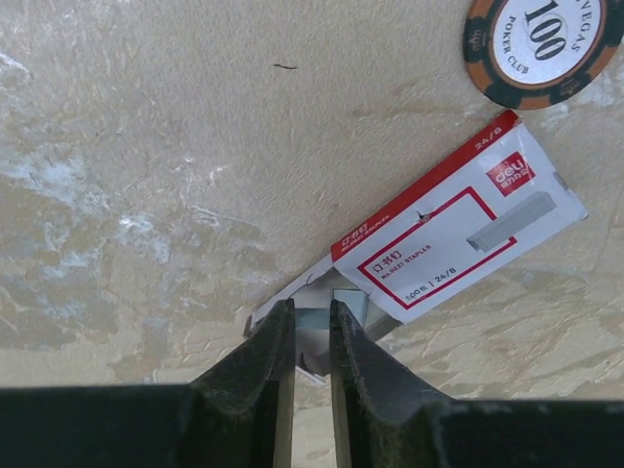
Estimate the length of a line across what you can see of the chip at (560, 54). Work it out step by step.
Physical size ≈ 3.9 cm
Edge pixels: (463, 54), (614, 54)
Size in pixels = 614 − 463 = 151 px
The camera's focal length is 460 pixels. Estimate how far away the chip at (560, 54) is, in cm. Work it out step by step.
Distance = focal length × physical size / size in pixels = 460 × 3.9 / 151 = 11.9 cm
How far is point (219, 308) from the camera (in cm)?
17.2
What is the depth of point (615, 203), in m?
0.145
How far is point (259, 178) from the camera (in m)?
0.140
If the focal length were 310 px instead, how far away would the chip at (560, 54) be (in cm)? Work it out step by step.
Distance = focal length × physical size / size in pixels = 310 × 3.9 / 151 = 8.0 cm
